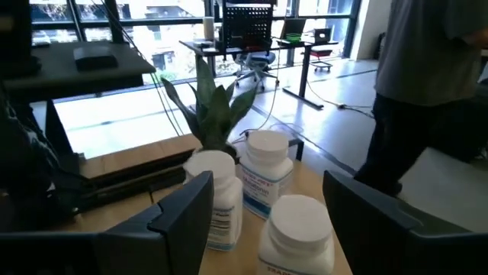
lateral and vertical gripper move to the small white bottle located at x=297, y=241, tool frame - Right: 1.8 cm; down: 5.3 cm.
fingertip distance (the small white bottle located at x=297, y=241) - 6.0 cm.
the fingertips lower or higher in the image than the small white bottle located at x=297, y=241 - Higher.
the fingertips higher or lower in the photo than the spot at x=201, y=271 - Higher.
